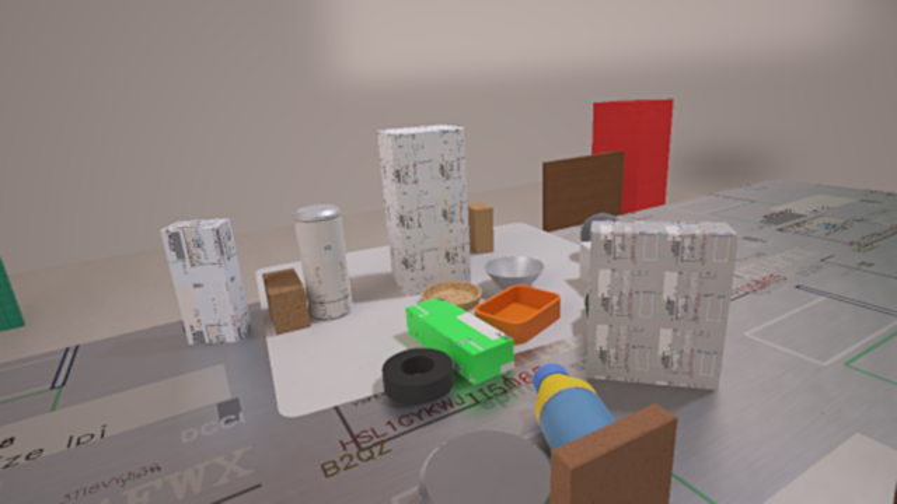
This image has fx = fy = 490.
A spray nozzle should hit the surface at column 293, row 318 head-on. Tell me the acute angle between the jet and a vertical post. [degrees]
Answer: 90
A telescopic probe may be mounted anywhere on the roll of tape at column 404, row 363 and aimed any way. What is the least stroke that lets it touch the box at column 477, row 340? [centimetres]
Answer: 0.6
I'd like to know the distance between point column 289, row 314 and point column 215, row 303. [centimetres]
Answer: 7.9
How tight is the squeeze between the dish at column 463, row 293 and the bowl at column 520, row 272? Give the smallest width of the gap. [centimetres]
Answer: 2.0
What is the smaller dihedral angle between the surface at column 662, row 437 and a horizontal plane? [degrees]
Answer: 90
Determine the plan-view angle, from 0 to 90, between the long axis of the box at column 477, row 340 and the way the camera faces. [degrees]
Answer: 32
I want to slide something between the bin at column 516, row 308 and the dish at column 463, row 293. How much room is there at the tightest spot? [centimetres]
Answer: 2.9
